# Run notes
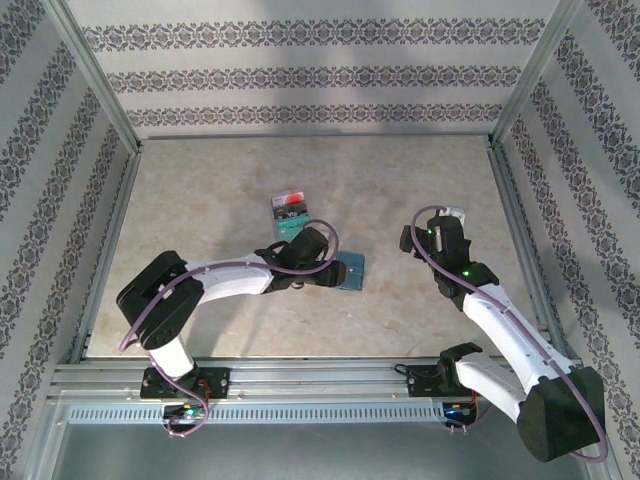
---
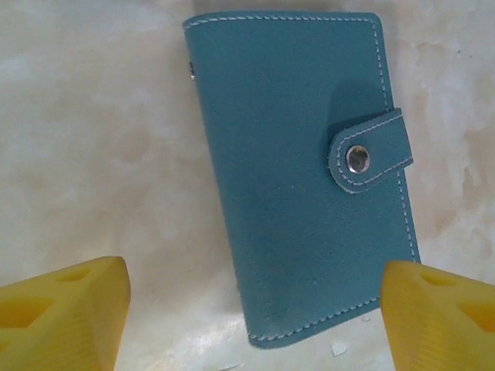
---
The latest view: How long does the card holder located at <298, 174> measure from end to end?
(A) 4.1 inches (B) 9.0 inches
A

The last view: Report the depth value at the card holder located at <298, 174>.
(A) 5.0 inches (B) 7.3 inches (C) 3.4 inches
A

